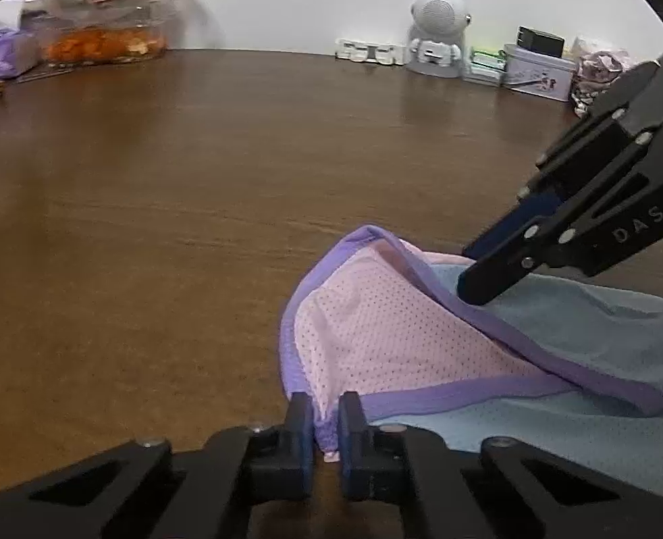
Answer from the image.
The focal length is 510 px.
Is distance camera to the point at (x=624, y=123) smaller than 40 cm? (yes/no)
Yes.
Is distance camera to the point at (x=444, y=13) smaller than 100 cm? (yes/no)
Yes.
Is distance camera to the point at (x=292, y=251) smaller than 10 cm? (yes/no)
No.
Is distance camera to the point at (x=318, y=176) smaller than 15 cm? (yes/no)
No.
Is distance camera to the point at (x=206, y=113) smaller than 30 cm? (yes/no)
No.
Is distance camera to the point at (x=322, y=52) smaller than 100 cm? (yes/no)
Yes.
